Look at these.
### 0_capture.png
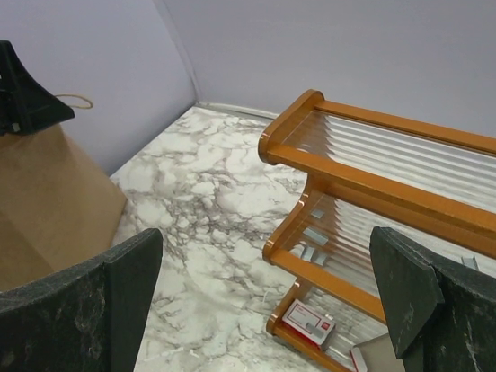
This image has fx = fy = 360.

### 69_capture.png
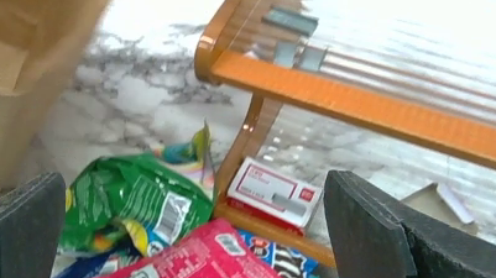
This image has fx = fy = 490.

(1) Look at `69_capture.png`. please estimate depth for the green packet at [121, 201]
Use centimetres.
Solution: 32.9
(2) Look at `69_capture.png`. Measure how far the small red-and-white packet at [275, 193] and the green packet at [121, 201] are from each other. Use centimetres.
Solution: 12.5
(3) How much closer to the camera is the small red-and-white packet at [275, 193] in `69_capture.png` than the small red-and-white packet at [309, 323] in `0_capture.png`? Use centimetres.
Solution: 10.8
